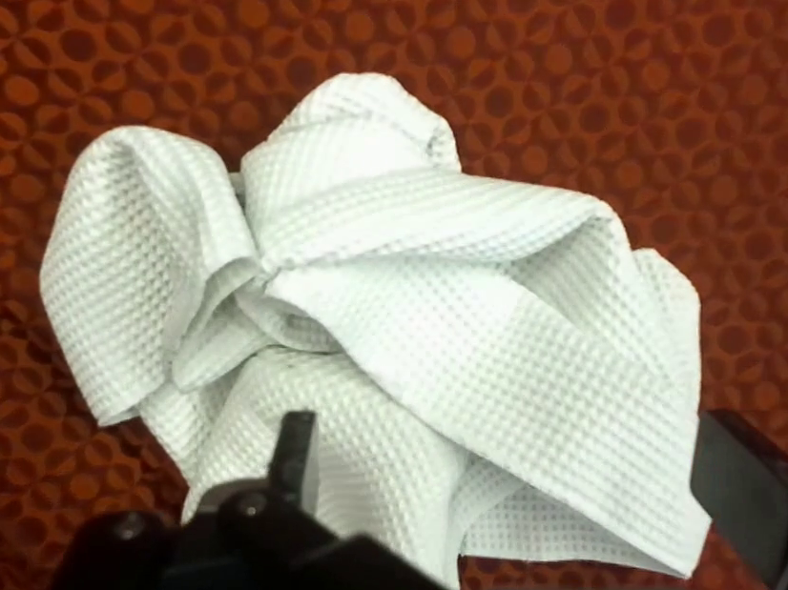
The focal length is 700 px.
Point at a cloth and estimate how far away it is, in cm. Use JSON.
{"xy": [425, 301], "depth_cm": 27.4}
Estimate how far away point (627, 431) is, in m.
0.273
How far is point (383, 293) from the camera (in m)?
0.268
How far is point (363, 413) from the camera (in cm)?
26.9
